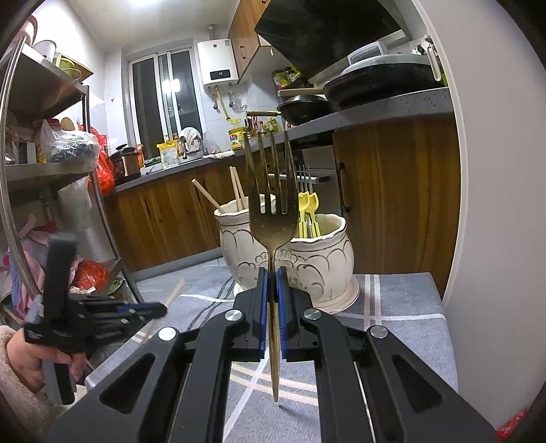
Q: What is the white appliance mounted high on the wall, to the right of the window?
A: A water heater
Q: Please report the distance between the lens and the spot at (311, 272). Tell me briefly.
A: Roughly 8.7 inches from the viewpoint.
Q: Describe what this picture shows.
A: A kitchen with white pots holding utensils on a pale speckled surface, a long-handled utensil standing upright in front of them, wooden cabinets under a dark counter, a metal shelf rack on the left, and a hand holding a black device at the lower left.
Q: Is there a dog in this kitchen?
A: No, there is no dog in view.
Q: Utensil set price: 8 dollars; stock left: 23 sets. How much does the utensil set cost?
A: The utensil set costs 8 dollars.
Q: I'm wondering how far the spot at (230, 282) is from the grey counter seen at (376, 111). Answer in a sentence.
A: It's about 17.6 inches.
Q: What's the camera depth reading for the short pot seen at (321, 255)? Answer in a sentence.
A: It's roughly 8.6 inches from the lens.
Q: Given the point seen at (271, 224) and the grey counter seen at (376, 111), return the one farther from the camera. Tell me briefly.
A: the grey counter
